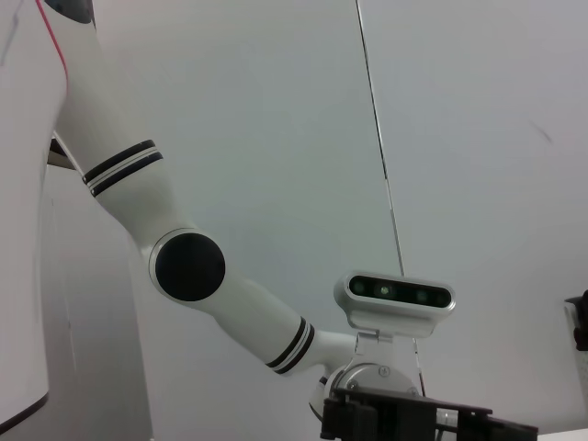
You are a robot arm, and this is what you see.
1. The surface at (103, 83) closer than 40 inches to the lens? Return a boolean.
true
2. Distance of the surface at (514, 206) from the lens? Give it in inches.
Estimated at 33.9 inches.
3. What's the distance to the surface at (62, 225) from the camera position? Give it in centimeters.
It's roughly 178.8 centimeters from the lens.
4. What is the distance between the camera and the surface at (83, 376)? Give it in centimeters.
About 176.9 centimeters from the camera.
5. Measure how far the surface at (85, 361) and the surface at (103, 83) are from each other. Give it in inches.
I'd say 58.4 inches.
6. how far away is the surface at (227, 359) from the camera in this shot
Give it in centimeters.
83.3 centimeters, roughly.
